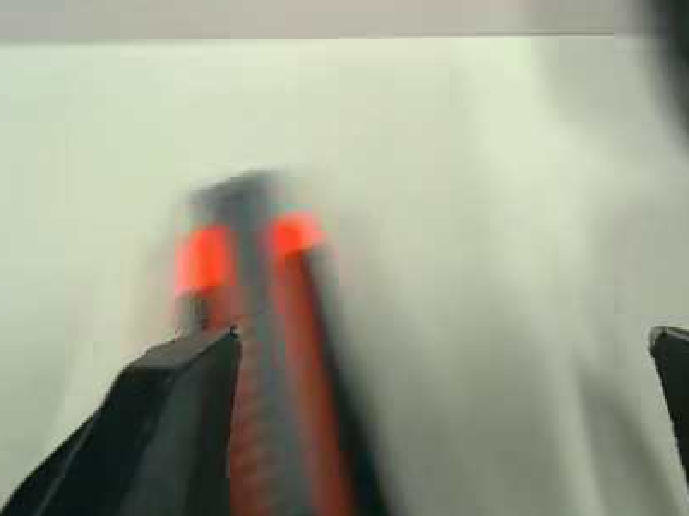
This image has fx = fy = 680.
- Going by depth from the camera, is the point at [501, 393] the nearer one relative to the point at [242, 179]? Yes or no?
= yes
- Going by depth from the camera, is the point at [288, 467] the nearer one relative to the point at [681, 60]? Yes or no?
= yes
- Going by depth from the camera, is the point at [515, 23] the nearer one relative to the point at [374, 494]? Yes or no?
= no
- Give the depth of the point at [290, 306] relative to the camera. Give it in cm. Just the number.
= 13.1
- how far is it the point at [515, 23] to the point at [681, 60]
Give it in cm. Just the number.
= 4.9
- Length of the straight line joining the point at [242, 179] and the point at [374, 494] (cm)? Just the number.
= 8.1
